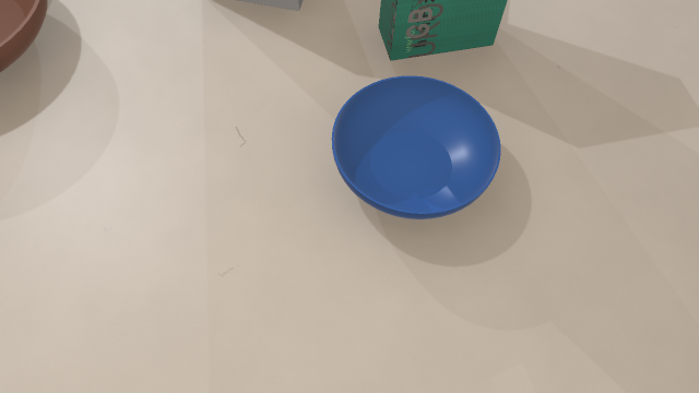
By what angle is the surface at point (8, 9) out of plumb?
90°
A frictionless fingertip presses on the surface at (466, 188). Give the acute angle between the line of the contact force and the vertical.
35°
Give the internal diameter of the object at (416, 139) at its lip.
3 inches
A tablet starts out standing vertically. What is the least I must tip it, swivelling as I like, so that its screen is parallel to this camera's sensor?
59°
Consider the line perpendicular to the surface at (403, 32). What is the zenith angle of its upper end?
90°
